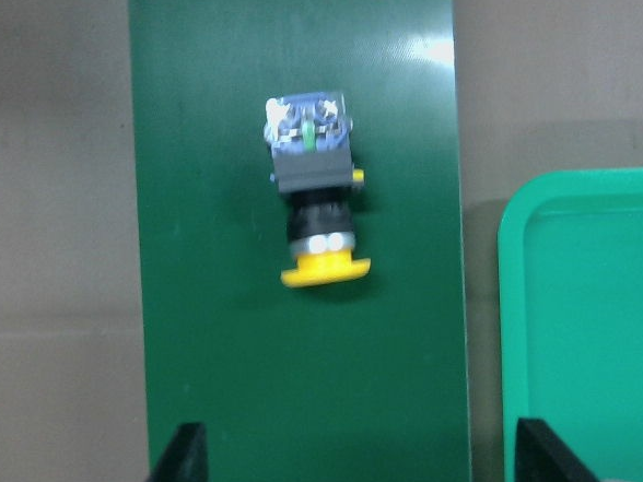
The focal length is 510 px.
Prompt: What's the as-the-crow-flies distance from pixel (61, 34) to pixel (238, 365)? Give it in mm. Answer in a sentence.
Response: Measured in 3D, the distance from pixel (61, 34) to pixel (238, 365) is 223 millimetres.

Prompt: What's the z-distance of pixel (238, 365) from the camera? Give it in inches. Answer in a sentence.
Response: The z-distance from the camera to pixel (238, 365) is 9 inches.

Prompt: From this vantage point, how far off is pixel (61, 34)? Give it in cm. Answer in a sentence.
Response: In this image, the depth of pixel (61, 34) is roughly 30 centimetres.

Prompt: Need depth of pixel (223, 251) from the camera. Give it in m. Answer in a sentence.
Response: Pixel (223, 251) has a depth from the camera of 0.23 metres.

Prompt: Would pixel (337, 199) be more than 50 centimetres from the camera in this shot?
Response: no

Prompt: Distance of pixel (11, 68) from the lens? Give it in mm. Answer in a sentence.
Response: From the lens, pixel (11, 68) is about 298 millimetres away.

